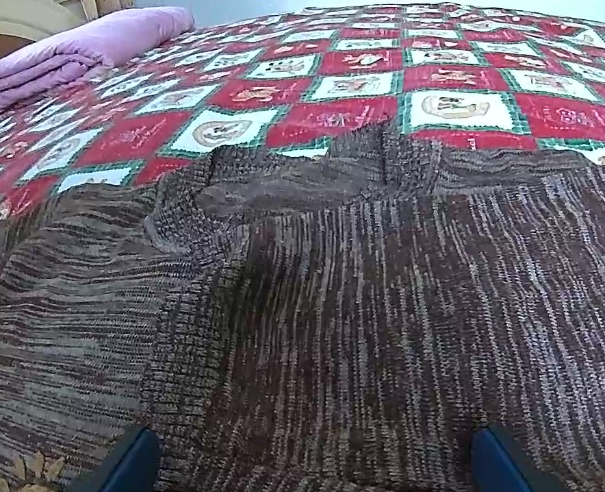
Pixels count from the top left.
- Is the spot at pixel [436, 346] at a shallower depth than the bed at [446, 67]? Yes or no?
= Yes.
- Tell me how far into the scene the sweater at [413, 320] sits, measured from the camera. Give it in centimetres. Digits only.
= 13.9
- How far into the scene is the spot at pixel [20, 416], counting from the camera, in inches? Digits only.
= 5.4
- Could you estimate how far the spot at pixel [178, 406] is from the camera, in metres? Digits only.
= 0.131
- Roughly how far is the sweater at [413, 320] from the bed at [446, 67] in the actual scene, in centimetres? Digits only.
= 35.8
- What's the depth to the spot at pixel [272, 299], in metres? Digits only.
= 0.162
